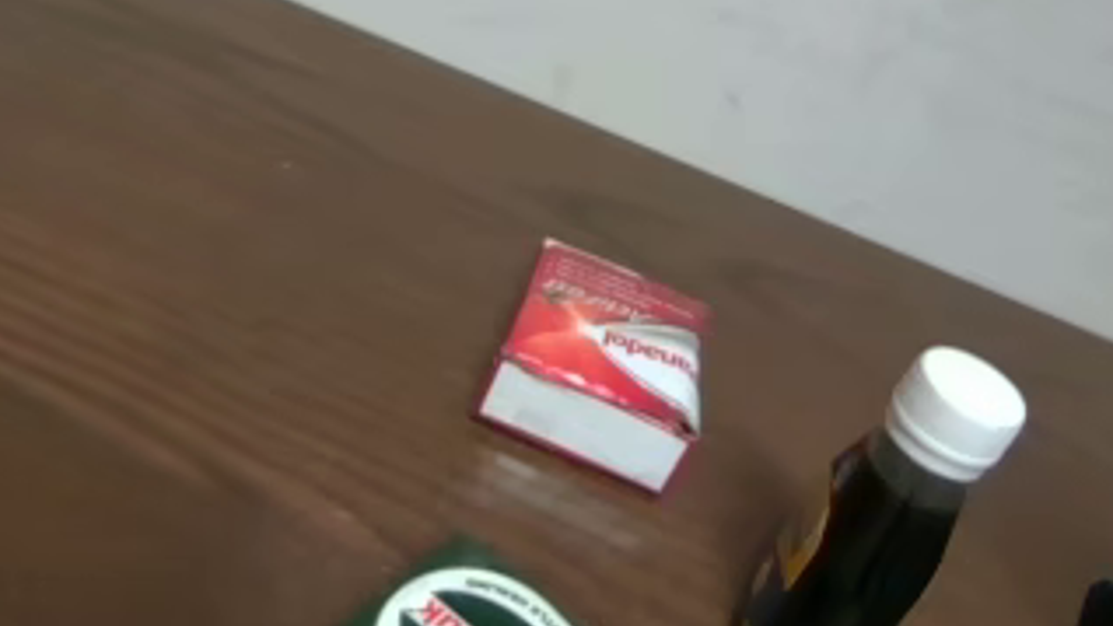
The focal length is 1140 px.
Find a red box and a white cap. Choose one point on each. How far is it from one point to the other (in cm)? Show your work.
Red box: pixel (600, 368), depth ~ 37.2 cm
White cap: pixel (957, 400), depth ~ 27.7 cm
Gap across the image ~ 7.9 cm
Depth gap = 37.2 - 27.7 = 9.5 cm
Total distance = sqrt(gap across the image**2 + depth gap**2) = sqrt(7.9**2 + 9.5**2) = 12.4 cm
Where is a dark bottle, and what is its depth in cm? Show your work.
Location: (838, 578)
Edges: (828, 498), (931, 576)
Apparent size = sqrt((931 - 828)**2 + (576 - 498)**2) = 129 px
True size ~ 3.3 cm
Distance = focal length * true size / apparent size = 1140 * 3.3 / 129 = 29.2 cm
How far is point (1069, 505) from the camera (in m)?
0.462
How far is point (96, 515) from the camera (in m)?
0.300
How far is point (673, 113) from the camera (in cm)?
59.7
